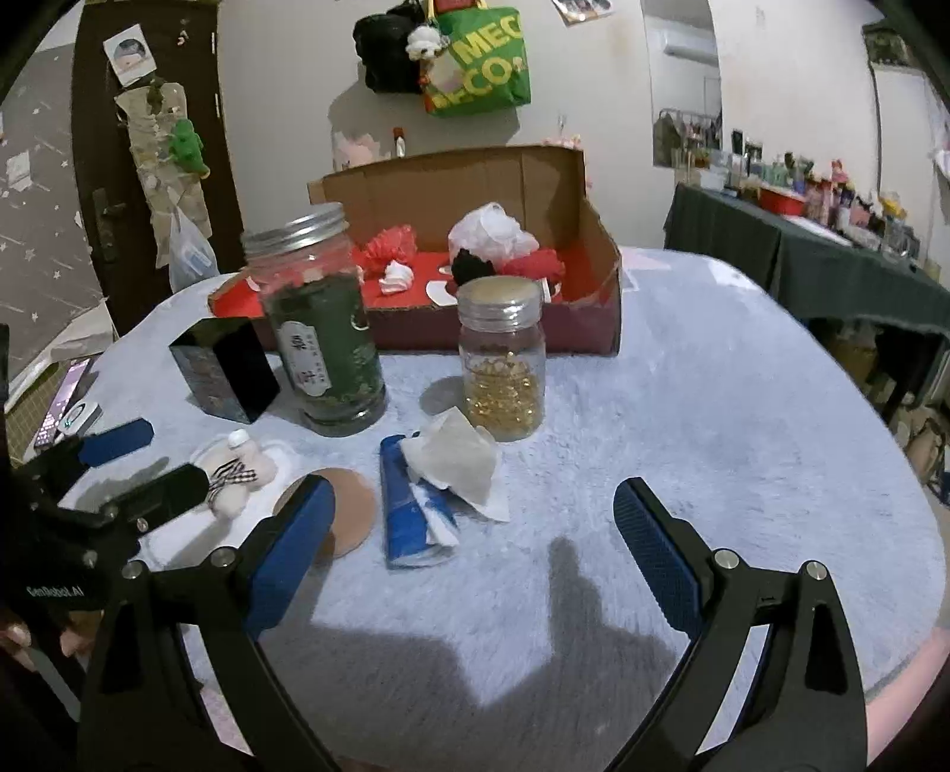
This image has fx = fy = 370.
> For a two-finger grasp, how wide is the smaller jar at <499, 309> in cm?
4.2 cm
> Tell me the actual length of the smaller jar at <499, 309>. In cm, please.
8.5 cm
> How far is the smaller jar at <499, 309> located from the white tissue at <456, 456> in cm?
6.8 cm
